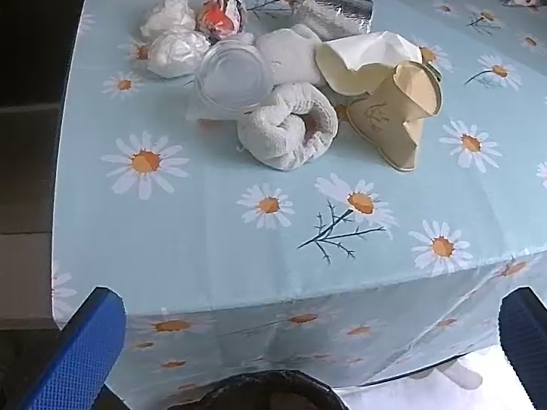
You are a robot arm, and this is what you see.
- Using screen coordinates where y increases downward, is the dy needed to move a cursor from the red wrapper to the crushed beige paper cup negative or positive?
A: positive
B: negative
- A
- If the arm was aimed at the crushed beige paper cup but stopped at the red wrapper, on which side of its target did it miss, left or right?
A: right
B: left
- B
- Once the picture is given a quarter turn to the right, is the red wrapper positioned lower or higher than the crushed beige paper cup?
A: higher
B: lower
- A
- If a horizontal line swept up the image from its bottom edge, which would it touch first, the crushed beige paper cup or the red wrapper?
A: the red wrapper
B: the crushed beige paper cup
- B
